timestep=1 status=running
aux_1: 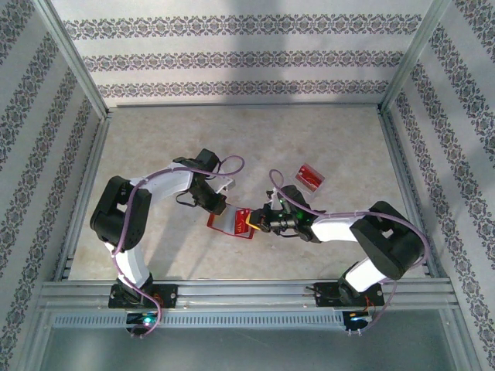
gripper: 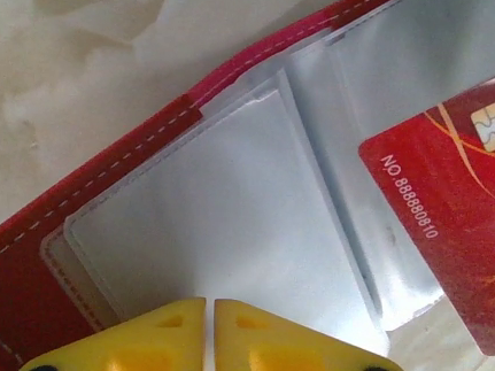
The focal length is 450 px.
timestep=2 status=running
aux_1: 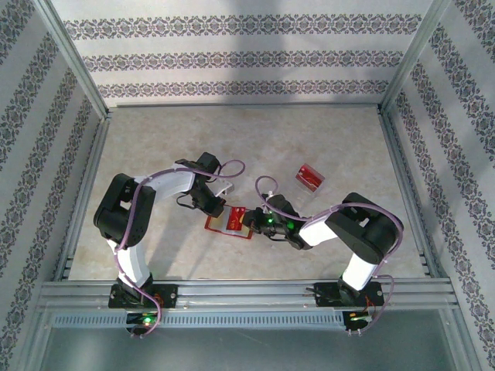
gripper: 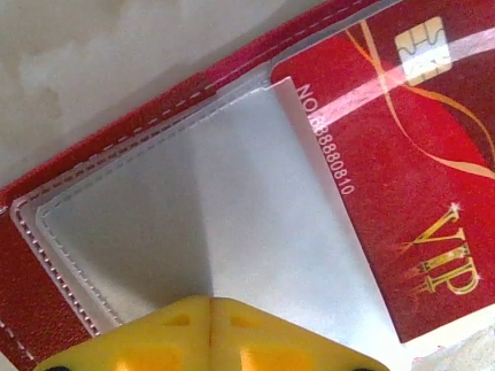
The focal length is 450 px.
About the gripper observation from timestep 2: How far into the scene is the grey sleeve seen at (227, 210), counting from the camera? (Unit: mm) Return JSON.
{"value_mm": 92}
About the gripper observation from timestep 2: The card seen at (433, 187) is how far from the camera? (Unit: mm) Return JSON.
{"value_mm": 100}
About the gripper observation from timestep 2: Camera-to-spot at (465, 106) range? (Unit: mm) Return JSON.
{"value_mm": 91}
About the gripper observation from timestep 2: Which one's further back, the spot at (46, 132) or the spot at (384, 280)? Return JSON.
{"value": "spot at (384, 280)"}
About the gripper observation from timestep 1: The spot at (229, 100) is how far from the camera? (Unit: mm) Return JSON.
{"value_mm": 94}
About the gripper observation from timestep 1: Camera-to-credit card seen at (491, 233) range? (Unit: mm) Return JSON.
{"value_mm": 112}
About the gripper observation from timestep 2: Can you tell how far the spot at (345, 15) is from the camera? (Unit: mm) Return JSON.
{"value_mm": 89}
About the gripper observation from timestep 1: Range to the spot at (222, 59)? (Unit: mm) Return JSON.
{"value_mm": 105}
